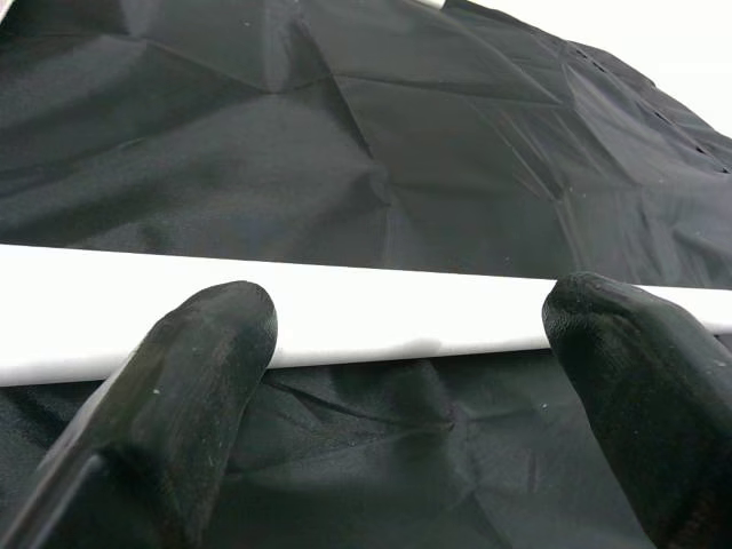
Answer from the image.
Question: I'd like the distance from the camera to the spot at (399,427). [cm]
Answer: about 15.9 centimeters

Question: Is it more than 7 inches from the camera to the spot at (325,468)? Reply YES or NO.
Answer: NO

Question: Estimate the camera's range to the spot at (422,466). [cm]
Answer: about 15.3 centimeters

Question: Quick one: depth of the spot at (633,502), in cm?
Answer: about 7.3 centimeters

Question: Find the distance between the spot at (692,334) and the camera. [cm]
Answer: about 6.7 centimeters

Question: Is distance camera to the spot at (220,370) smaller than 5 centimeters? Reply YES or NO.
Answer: NO

